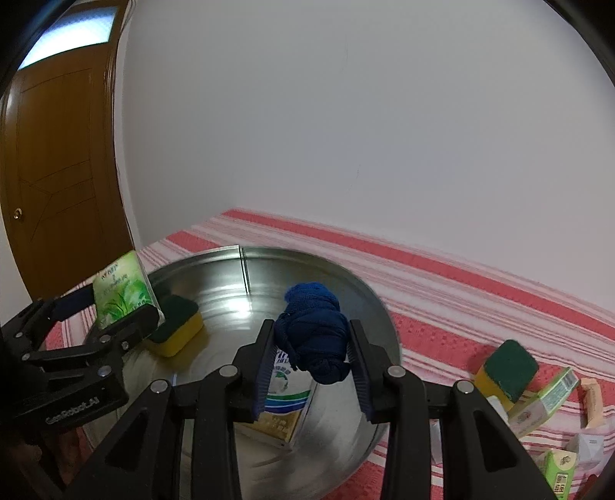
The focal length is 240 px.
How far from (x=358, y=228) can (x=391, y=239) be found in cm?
7.7

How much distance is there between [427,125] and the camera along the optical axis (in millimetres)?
319

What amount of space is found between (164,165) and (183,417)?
41.80 inches

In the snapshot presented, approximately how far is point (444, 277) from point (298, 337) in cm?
32.5

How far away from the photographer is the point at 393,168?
395mm

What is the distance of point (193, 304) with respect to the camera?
235 mm

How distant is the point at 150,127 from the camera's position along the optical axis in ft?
2.573

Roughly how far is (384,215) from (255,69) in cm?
46.7

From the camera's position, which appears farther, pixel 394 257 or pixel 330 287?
pixel 394 257

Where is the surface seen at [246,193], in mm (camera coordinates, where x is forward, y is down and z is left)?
(633, -199, 158)

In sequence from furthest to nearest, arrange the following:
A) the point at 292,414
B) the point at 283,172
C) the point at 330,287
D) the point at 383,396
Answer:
the point at 283,172, the point at 330,287, the point at 292,414, the point at 383,396

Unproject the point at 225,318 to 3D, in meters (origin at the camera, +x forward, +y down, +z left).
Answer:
(0.267, 0.064, 0.092)

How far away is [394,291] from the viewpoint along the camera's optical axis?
1.023ft

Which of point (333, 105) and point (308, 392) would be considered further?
point (333, 105)

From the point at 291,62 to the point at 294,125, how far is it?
0.156 m

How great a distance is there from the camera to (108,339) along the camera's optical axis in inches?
3.67

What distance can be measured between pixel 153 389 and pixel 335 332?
0.268ft

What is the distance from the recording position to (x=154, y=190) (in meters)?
1.002

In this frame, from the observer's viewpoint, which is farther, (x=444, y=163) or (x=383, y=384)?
(x=444, y=163)

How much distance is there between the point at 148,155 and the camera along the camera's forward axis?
90.6 centimetres

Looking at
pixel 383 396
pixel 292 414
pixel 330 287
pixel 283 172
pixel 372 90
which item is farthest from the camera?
pixel 283 172

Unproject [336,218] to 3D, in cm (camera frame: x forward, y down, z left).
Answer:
(52.0, -10.2, -7.4)

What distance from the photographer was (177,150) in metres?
0.737
